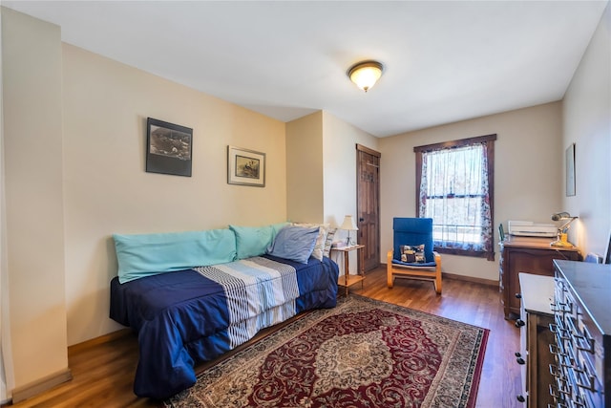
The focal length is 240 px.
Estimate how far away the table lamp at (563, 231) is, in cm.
235.2
